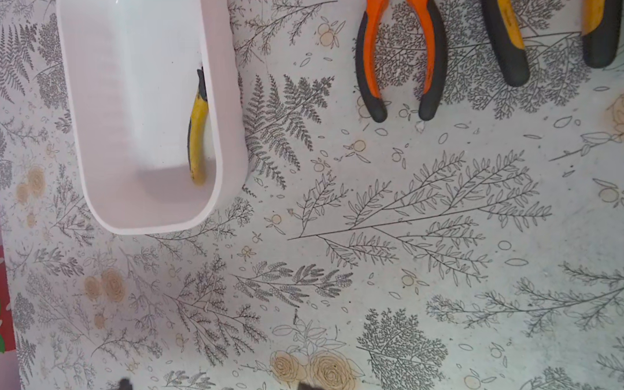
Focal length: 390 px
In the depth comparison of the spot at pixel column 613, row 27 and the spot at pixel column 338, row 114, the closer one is the spot at pixel column 613, row 27.
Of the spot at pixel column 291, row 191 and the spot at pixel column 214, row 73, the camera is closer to the spot at pixel column 214, row 73.
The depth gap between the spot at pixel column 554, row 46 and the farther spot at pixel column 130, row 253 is 14.0 centimetres.
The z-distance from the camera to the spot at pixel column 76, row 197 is 43.8 centimetres.
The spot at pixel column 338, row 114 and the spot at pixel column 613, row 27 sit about 15.1 centimetres from each other.
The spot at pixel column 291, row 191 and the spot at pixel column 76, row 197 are 29.6 centimetres apart.
